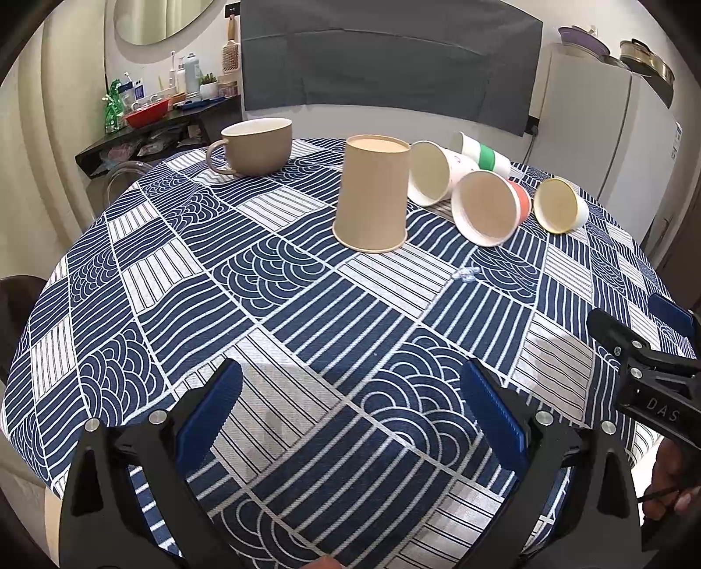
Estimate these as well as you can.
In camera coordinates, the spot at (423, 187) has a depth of 30 centimeters.
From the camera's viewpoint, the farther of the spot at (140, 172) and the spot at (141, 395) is the spot at (140, 172).
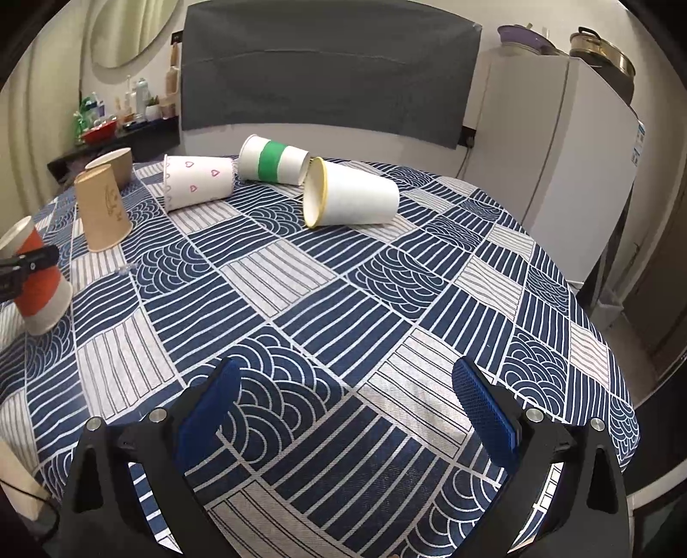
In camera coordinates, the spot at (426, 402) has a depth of 15 centimeters.
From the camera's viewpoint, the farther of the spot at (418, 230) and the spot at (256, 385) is the spot at (418, 230).
